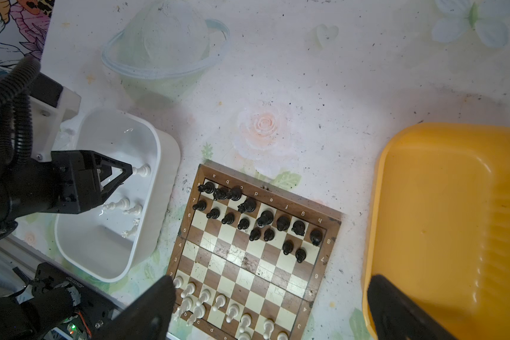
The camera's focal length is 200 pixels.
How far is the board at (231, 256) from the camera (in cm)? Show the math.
True size: about 23.9 cm
Edges: (177, 237), (318, 287)
Apparent size = sqrt((318 - 177)^2 + (287 - 237)^2) = 150 px
Depth = focal length * true size / apparent size = 200 * 23.9 / 150 = 31.9 cm
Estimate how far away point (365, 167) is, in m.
0.290
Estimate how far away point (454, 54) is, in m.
0.269
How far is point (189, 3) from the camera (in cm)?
35.9
